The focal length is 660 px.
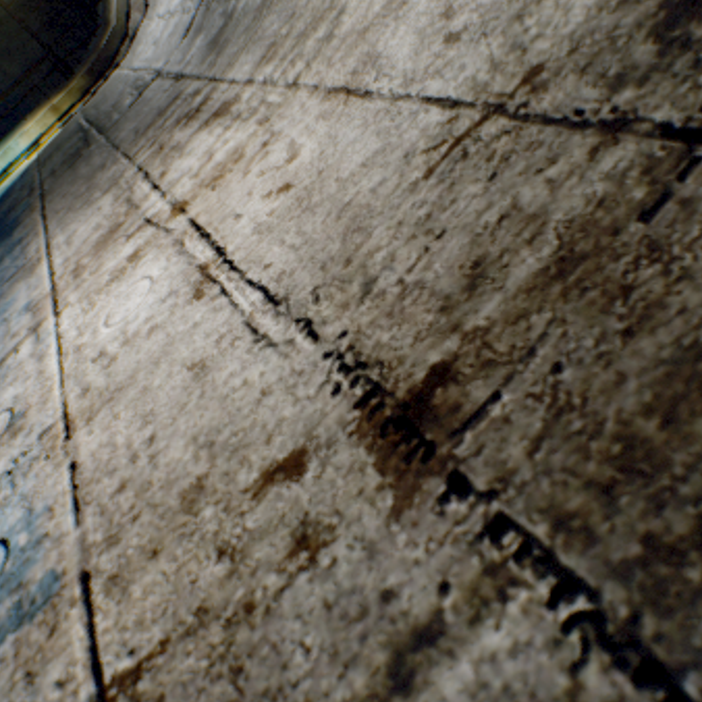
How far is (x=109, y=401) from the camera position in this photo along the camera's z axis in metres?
0.94

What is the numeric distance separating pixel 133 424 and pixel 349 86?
653 millimetres

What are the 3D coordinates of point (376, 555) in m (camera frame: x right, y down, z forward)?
(0.02, 0.14, 0.49)

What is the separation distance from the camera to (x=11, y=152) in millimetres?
5449

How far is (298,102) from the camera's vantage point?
4.07 feet

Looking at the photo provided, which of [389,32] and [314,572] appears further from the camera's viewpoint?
[389,32]

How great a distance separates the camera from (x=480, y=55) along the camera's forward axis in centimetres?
82

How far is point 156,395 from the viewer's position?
33.9 inches

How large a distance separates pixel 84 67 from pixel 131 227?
537 centimetres

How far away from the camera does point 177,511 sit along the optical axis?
0.67 metres

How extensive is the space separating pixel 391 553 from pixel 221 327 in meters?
0.47

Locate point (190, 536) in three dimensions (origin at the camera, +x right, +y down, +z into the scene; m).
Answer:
(-0.15, 0.17, 0.64)

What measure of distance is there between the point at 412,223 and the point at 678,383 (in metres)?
0.38

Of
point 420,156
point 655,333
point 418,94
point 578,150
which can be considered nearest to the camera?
point 655,333

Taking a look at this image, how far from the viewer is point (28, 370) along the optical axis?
1255 mm

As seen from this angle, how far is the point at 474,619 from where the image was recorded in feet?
1.35

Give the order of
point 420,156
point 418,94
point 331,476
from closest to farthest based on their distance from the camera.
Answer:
point 331,476 < point 420,156 < point 418,94

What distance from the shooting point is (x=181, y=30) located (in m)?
2.68

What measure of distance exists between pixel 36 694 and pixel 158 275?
676mm

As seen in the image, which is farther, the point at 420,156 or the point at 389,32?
the point at 389,32

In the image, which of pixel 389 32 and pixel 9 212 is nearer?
pixel 389 32

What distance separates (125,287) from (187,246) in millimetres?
158

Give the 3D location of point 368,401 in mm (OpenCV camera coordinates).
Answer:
(16, 42, 594)
